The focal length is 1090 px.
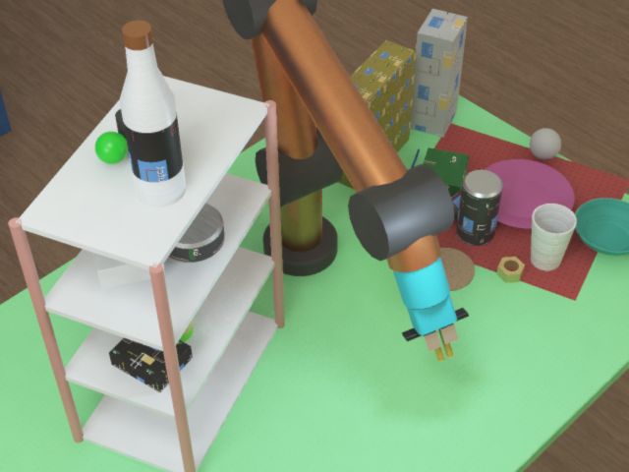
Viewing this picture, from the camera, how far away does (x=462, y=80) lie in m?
3.61

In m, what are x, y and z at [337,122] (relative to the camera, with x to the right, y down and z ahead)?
(0.031, -0.150, 1.434)

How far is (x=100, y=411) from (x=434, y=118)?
2.704 feet

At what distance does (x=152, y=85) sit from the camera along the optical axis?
115.8 cm

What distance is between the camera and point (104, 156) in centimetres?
129.8

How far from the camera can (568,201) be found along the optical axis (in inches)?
74.50

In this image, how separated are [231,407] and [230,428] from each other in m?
0.03

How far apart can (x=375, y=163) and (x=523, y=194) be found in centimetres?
58.8

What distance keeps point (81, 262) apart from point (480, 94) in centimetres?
235.6

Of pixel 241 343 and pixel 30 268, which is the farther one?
pixel 241 343

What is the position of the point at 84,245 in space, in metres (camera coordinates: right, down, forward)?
(-0.261, 0.011, 1.231)

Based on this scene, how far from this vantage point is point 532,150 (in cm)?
197.0

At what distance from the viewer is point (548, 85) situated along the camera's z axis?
11.767ft

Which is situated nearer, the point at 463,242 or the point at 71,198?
the point at 71,198

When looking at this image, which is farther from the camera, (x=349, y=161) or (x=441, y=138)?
(x=441, y=138)

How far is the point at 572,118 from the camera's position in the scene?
3.47 meters

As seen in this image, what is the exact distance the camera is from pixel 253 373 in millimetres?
1660
